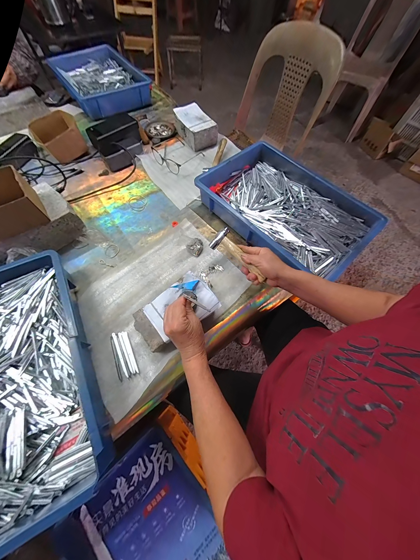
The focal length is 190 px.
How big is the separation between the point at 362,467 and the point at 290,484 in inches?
2.96

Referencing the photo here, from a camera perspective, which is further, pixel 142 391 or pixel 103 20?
pixel 103 20

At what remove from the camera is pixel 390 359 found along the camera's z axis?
7.78 inches

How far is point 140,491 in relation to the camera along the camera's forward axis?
0.490 m

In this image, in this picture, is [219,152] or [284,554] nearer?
[284,554]

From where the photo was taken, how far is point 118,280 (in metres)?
0.447

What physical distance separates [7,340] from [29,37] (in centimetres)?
225.0

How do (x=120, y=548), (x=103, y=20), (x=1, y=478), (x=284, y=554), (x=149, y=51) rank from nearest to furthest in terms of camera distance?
(x=284, y=554)
(x=1, y=478)
(x=120, y=548)
(x=103, y=20)
(x=149, y=51)

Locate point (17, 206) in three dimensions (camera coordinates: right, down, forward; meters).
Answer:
(-0.377, -0.144, 0.375)

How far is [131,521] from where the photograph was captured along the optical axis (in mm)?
465

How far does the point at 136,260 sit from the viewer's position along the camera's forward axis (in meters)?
0.475

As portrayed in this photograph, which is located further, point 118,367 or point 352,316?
point 118,367

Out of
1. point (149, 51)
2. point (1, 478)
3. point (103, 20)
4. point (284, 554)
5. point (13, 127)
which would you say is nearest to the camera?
point (284, 554)

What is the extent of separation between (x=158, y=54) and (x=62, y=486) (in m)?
2.560

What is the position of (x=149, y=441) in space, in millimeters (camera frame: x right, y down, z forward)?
(-170, 458, 541)

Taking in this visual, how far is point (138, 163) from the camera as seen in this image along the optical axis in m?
0.626

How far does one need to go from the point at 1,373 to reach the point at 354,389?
535 mm

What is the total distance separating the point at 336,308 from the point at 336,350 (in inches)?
4.98

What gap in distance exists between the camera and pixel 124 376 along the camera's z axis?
1.225 ft

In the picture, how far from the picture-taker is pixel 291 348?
14.96 inches

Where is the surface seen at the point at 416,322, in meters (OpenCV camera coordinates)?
(0.219, 0.045, 0.203)

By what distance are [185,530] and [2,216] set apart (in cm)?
81.5

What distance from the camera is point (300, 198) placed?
0.540 metres
